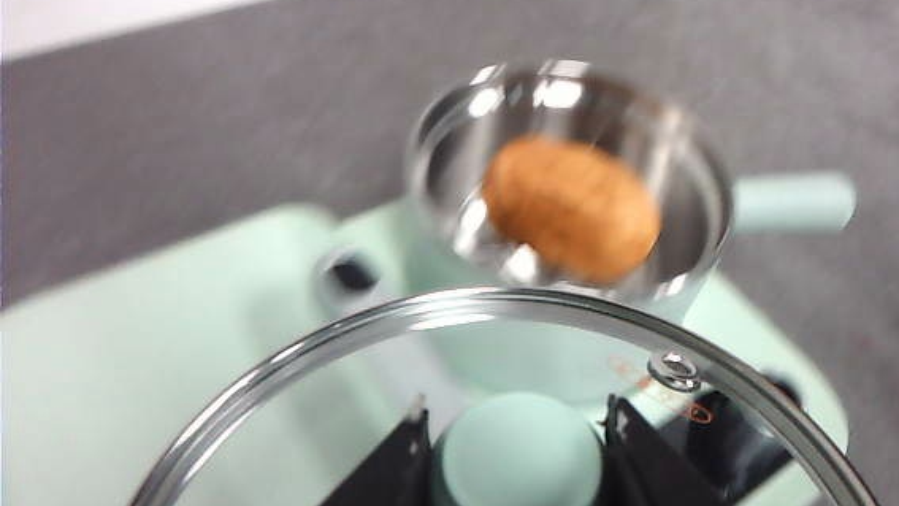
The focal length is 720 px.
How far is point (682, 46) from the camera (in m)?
0.68
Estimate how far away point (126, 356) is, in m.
0.31
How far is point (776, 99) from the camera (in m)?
0.65
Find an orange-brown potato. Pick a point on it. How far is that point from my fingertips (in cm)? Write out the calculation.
Where the fingertips would meet: pixel (525, 429), depth ≈ 12.3 cm
Orange-brown potato: pixel (562, 199), depth ≈ 33.0 cm
Ahead = object depth - fingertip depth = 33.0 - 12.3 = 20.7 cm
Right of the fingertips ≈ 1.9 cm
Down from the fingertips ≈ -5.6 cm
Total distance = sqrt(ahead^2 + right^2 + down^2) = sqrt(20.7^2 + 1.9^2 + (-5.6)^2) = 21.5 cm
